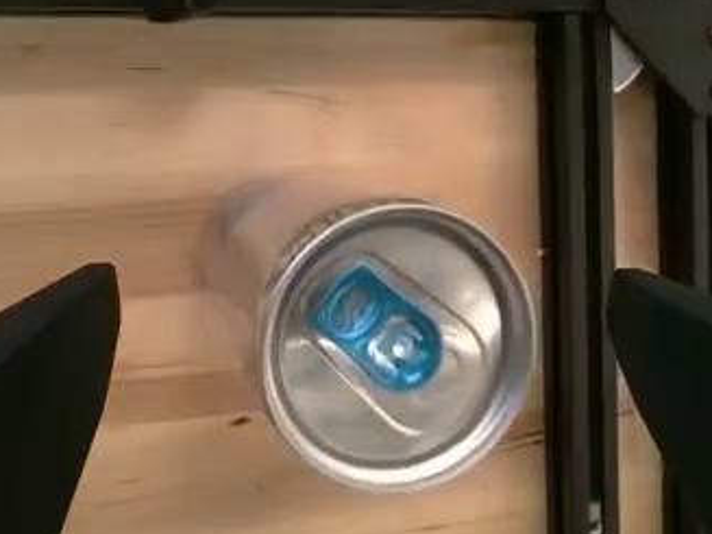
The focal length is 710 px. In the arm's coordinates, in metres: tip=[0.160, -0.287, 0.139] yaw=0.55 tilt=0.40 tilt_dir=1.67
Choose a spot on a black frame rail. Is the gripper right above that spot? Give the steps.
Black frame rail: pixel (573, 219)
Spot straight below the gripper: (270, 222)
Gap right in the image ≈ 0.115 m
Gap up in the image ≈ 0.001 m
Image right, in the arm's axes = (cos(yaw), sin(yaw)) = (cos(0.55), sin(0.55)) = (0.853, 0.523)
Image up, in the arm's axes = (-sin(yaw), cos(yaw)) = (-0.523, 0.853)
Move = gap right × image right + gap up × image up = 0.115 × (0.853, 0.523) + 0.001 × (-0.523, 0.853) = (0.098, 0.061) m
New position = tip + move = (0.160, -0.287) + (0.098, 0.061) = (0.258, -0.226) m
Length of the move = √(0.098² + 0.061²) = 0.115 m
Lined up (within 0.02 m)? 0.115 ≥ 0.02, so no
